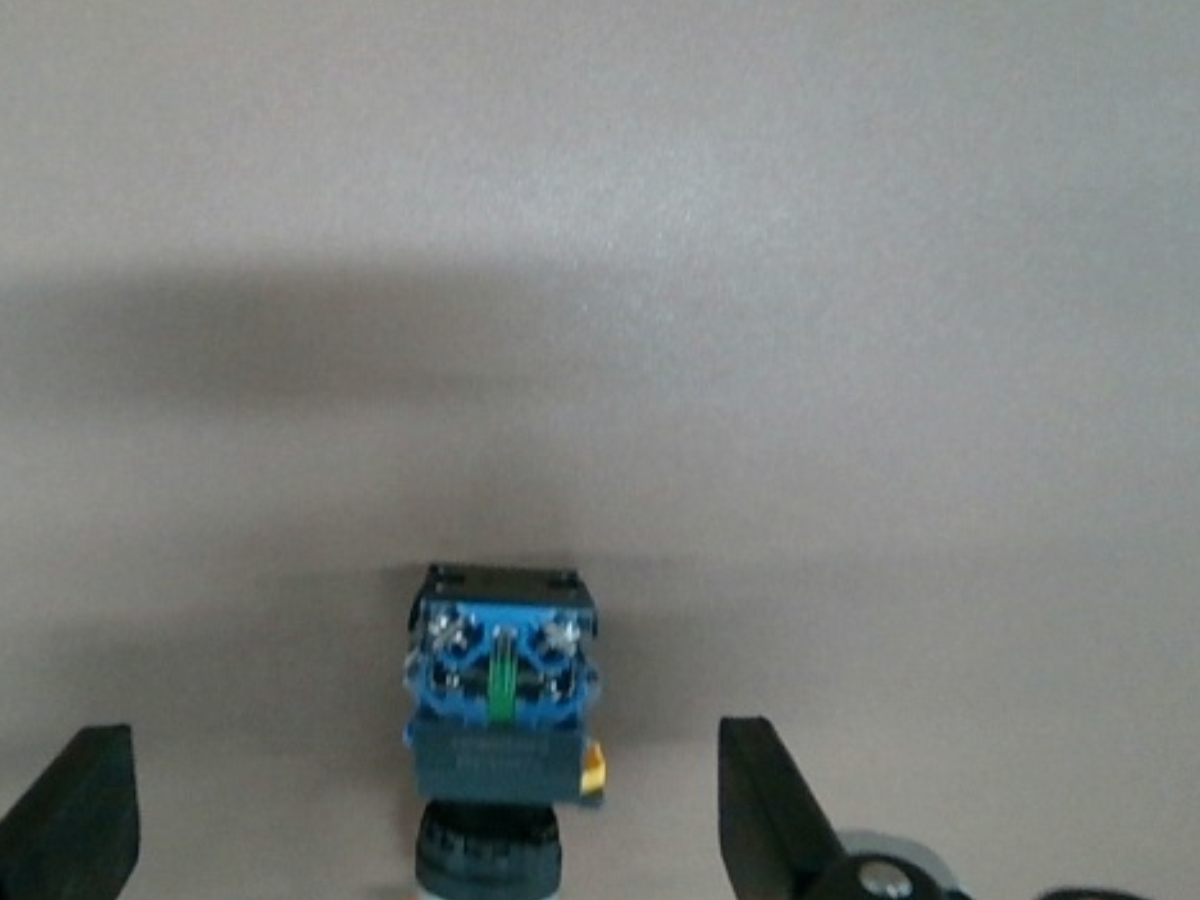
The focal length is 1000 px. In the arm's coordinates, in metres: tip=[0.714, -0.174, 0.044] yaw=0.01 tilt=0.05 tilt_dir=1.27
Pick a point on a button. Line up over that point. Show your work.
Button: pixel (496, 788)
Spot straight below the gripper: (431, 696)
Offset right in the picture ≈ 0.012 m
Offset up in the picture ≈ -0.018 m
Picture right, in the arm's axes = (cos(yaw), sin(yaw)) = (cos(0.01), sin(0.01)) = (1.000, 0.010)
Picture up, in the arm's axes = (-sin(yaw), cos(yaw)) = (-0.010, 1.000)
Move = offset right × picture right + offset up × picture up = 0.012 × (1.000, 0.010) + (-0.018) × (-0.010, 1.000) = (0.012, -0.018) m
Target = tip + move = (0.714, -0.174) + (0.012, -0.018) = (0.726, -0.192) m
Distance to move = √(0.012² + (-0.018)²) = 0.022 m
Already lined up (within 0.02 m)? 0.022 ≥ 0.02, so no
